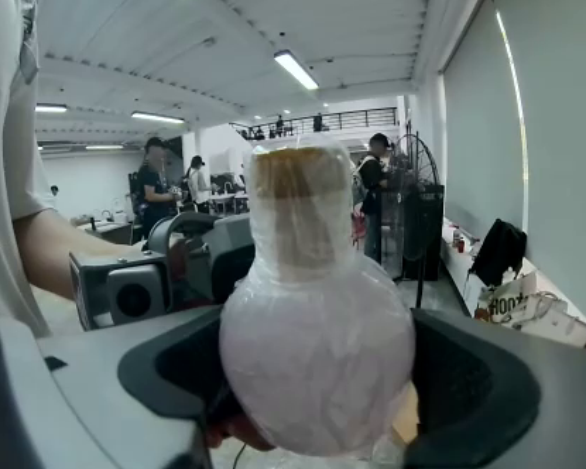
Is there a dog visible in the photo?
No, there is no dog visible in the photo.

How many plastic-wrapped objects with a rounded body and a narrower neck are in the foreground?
One object

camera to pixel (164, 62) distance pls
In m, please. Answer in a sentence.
From where the picture was taken, pixel (164, 62) is about 2.2 metres away.

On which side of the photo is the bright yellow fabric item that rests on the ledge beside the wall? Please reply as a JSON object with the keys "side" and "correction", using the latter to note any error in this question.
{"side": "right", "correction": "The fabric item on the ledge is black, not bright yellow."}

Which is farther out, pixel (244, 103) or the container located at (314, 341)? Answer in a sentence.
Given pixel (244, 103) and the container located at (314, 341), the farther one from the lens is pixel (244, 103).

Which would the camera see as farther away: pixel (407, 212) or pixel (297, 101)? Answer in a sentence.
Given pixel (407, 212) and pixel (297, 101), the farther one from the lens is pixel (297, 101).

